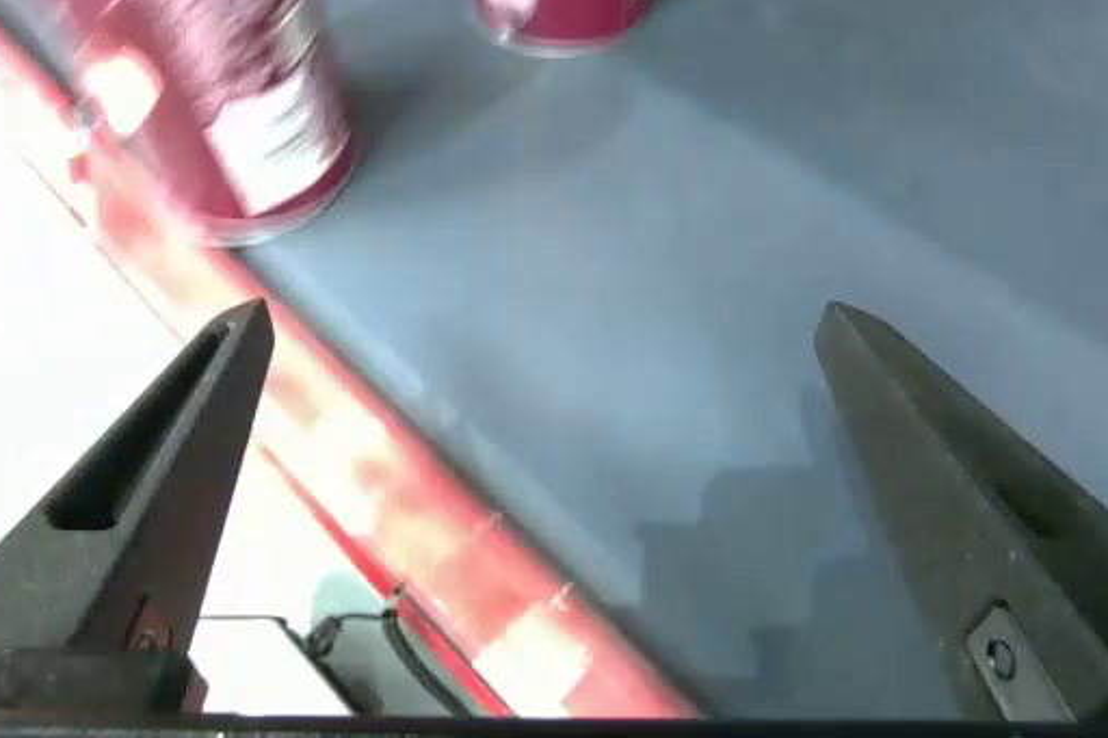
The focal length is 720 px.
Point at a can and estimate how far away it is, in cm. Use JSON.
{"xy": [559, 5], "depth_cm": 23.9}
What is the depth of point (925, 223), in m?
0.21
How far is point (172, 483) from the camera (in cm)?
8.6
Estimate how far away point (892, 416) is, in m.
0.10
